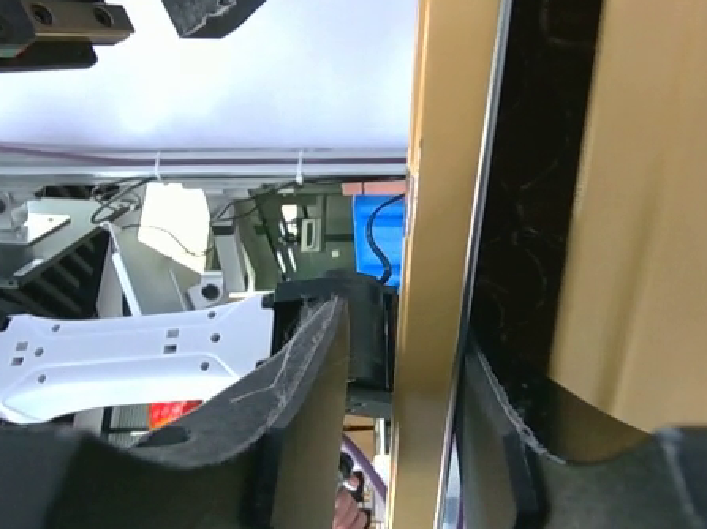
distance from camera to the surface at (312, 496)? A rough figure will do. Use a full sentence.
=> From the viewpoint of this photo, the surface at (312, 496) is 9 cm away.
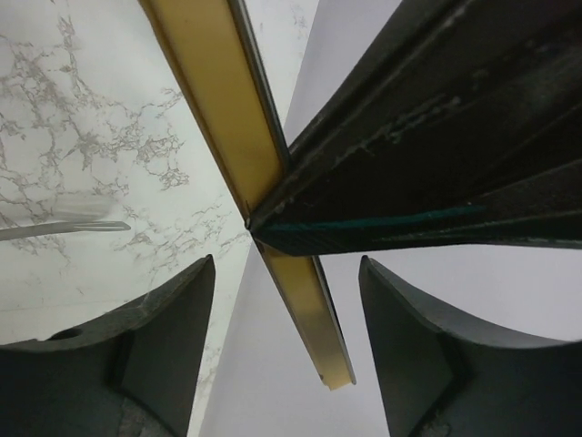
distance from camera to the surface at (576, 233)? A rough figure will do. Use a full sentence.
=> From the viewpoint of this photo, the surface at (576, 233) is 6 cm away.
